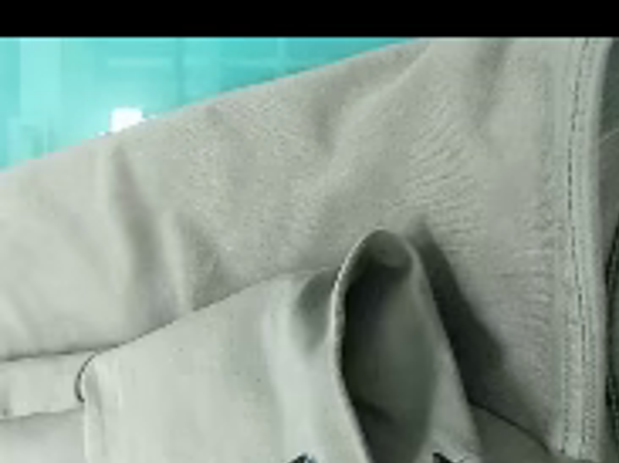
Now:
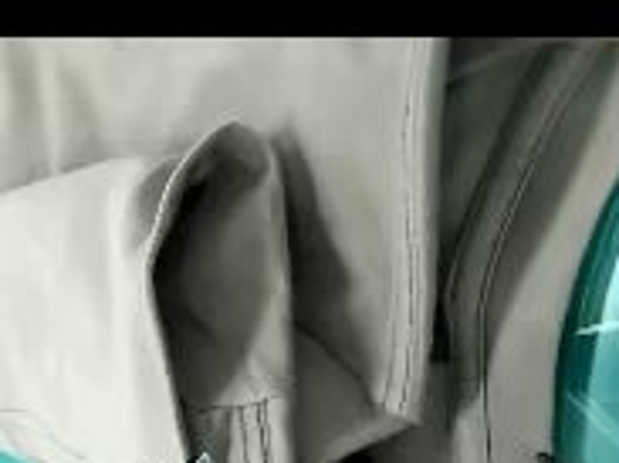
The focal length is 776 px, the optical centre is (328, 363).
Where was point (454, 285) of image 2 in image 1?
[607, 333]
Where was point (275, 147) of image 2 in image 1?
[414, 246]
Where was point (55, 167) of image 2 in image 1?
[186, 307]
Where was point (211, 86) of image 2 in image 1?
[335, 206]
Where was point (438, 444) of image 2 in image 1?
out of view
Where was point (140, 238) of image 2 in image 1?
[315, 339]
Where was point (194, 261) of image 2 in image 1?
[360, 355]
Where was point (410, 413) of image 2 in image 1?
[591, 453]
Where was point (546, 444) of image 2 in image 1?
out of view
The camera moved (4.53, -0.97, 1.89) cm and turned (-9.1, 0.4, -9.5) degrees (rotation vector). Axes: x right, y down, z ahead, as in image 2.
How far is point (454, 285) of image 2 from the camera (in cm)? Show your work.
Same point in image 1: (607, 333)
Lens distortion: small
Without the rotation = (607, 333) rotated by (9.1, -0.4, 9.5) degrees = (616, 256)
Shift in x = 616 - 454 = 162 px
Pixels from centre = 616 - 328 = 288 px
Depth = (focal length × move right - pixels from centre × move ahead) / shift = (776 × 4.53 - 288 × 1.89) / 162 = (3515.28 - 544.32) / 162 = 2970.96 / 162 = 18.3 cm
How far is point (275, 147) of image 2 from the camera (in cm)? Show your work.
Same point in image 1: (414, 246)
Lens distortion: small
Without the rotation = (414, 246) rotated by (9.1, -0.4, 9.5) degrees = (441, 133)
Shift in x = 441 - 275 = 166 px
Pixels from centre = 441 - 328 = 113 px
Depth = (focal length × move right - pixels from centre × move ahead) / shift = (776 × 4.53 - 113 × 1.89) / 166 = (3515.28 - 213.57) / 166 = 3301.71 / 166 = 19.9 cm
